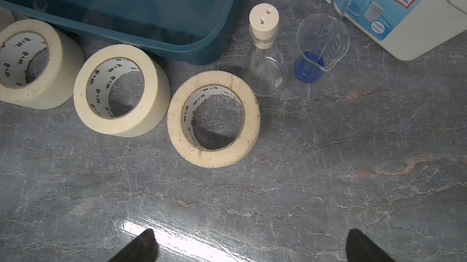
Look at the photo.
Give the along-axis distance from the fingertip plane to the placed roll near (x=209, y=83). [cm] Round it.
19 cm.
Say whether the arm needs to shift left or right to align with the placed roll near (x=209, y=83).
Left.
In the gripper's camera frame: up or down to point at the placed roll near (x=209, y=83)?
Up.
